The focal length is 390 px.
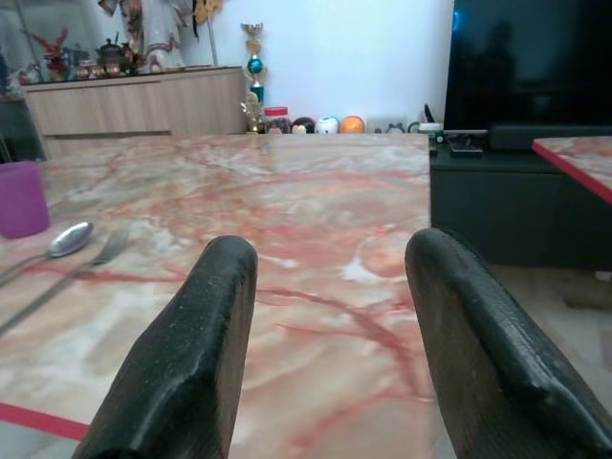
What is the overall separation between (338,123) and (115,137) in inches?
32.86

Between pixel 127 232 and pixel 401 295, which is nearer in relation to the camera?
pixel 401 295

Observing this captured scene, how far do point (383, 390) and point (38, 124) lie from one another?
1586 mm

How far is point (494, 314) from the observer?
0.065 meters

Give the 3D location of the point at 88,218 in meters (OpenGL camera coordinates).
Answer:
(-0.305, 0.014, -0.531)

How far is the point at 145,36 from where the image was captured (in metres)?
1.450

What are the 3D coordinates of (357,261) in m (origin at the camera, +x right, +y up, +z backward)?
(0.047, -0.032, -0.378)

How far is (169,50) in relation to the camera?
1489 mm

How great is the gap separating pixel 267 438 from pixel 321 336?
8.7cm

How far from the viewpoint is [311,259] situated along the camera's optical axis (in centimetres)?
38.8

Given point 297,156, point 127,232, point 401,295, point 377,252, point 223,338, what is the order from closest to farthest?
1. point 223,338
2. point 401,295
3. point 377,252
4. point 127,232
5. point 297,156

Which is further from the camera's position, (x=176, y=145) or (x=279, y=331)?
(x=176, y=145)

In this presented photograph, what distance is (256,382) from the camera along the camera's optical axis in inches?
9.71

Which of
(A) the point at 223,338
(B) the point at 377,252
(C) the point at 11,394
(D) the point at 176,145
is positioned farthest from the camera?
(D) the point at 176,145

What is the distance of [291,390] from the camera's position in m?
0.239

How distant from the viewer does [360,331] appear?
286 millimetres

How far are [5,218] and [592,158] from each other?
87.7cm

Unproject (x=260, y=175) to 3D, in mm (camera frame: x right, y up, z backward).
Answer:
(-85, 92, -674)

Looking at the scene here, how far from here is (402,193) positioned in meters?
0.546

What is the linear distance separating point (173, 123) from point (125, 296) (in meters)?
1.009

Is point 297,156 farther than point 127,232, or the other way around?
point 297,156

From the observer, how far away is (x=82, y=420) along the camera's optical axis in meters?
0.228

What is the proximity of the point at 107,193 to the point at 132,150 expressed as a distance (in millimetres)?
360
